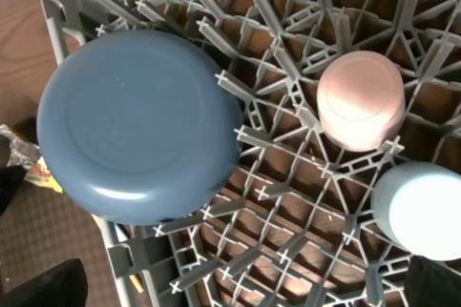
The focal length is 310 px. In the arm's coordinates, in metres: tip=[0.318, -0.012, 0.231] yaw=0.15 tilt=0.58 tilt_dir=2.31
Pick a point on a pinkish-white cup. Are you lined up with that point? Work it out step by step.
Pinkish-white cup: pixel (360, 93)
Going straight down, the gripper lands at: (327, 214)
Gap right in the image ≈ 0.033 m
Gap up in the image ≈ 0.092 m
Image right, in the arm's axes = (cos(yaw), sin(yaw)) = (cos(0.15), sin(0.15)) = (0.989, 0.149)
Image up, in the arm's axes = (-sin(yaw), cos(yaw)) = (-0.149, 0.989)
Move = gap right · image right + gap up · image up = 0.033 · (0.989, 0.149) + 0.092 · (-0.149, 0.989) = (0.019, 0.096) m
Target = tip + move = (0.318, -0.012) + (0.019, 0.096) = (0.337, 0.084) m
Length of the move = √(0.019² + 0.096²) = 0.098 m
Lined up (within 0.02 m)? 0.098 ≥ 0.02, so no
